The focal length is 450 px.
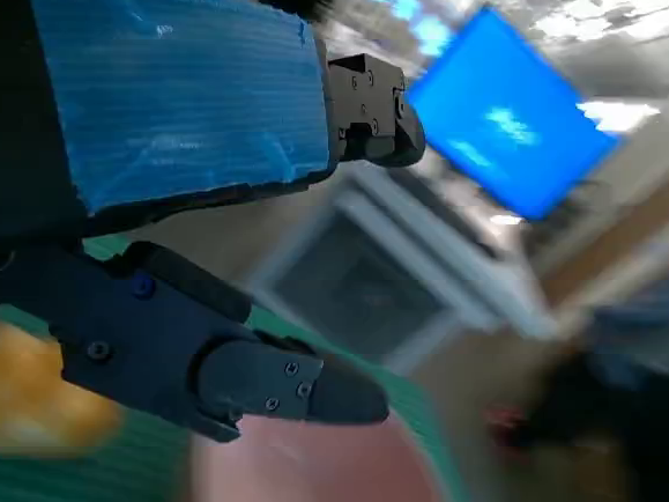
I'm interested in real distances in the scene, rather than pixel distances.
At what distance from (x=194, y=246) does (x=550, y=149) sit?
3.774ft

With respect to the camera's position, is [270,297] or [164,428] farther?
[270,297]

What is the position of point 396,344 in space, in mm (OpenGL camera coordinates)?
(194, -289, -1413)

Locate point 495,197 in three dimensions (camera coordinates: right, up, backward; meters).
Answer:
(0.482, 0.161, -1.357)

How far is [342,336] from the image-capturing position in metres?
1.431

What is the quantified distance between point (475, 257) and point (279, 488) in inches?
42.59

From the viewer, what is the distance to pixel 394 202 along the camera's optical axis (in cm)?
120.0

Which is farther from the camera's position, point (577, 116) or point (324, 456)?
point (577, 116)

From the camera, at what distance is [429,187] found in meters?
1.396

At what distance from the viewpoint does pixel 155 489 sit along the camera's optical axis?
0.290m

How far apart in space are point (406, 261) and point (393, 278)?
0.081m

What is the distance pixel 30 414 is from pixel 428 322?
4.020 feet

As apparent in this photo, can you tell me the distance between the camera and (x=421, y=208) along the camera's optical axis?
4.043ft

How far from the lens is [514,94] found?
1.214 meters

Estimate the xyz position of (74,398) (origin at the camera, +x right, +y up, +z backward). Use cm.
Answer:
(-14.6, -8.3, -25.3)

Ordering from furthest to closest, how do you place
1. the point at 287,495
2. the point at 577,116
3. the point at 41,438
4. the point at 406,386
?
the point at 577,116
the point at 406,386
the point at 287,495
the point at 41,438

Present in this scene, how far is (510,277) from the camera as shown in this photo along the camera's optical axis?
142.8 centimetres

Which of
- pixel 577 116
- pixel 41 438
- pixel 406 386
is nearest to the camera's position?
pixel 41 438

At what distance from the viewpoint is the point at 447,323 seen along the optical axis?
1.369 m

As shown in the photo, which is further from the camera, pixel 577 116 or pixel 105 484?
pixel 577 116

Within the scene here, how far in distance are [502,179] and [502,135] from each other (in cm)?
13.3

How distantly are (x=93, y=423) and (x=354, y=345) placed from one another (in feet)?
3.965

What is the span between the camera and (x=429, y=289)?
1319mm
